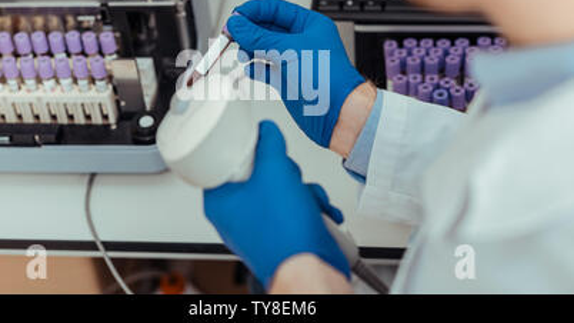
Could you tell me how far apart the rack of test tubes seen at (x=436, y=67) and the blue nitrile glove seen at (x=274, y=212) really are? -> ~404 millimetres
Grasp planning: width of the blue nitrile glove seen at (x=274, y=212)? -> ~102 millimetres
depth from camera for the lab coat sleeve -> ~1119 millimetres
